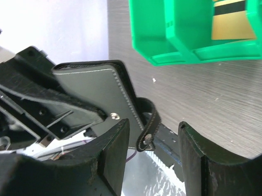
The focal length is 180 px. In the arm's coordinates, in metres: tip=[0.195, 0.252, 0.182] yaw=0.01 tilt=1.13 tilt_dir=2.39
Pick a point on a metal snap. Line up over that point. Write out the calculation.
Metal snap: pixel (148, 138)
Going straight down, the gripper lands at: (260, 101)
Offset right in the picture: about -0.021 m
Offset up in the picture: about -0.023 m
Picture right, in the arm's axes = (cos(yaw), sin(yaw)) = (cos(0.01), sin(0.01)) = (1.000, 0.010)
Picture up, in the arm's axes = (-sin(yaw), cos(yaw)) = (-0.010, 1.000)
Move = offset right * picture right + offset up * picture up = -0.021 * (1.000, 0.010) + (-0.023) * (-0.010, 1.000) = (-0.021, -0.023) m
Target = tip + move = (0.195, 0.252) + (-0.021, -0.023) = (0.174, 0.229) m
Length of the move = sqrt((-0.021)^2 + (-0.023)^2) = 0.031 m
Lined up before the move (within 0.02 m)? 0.031 >= 0.02, so no
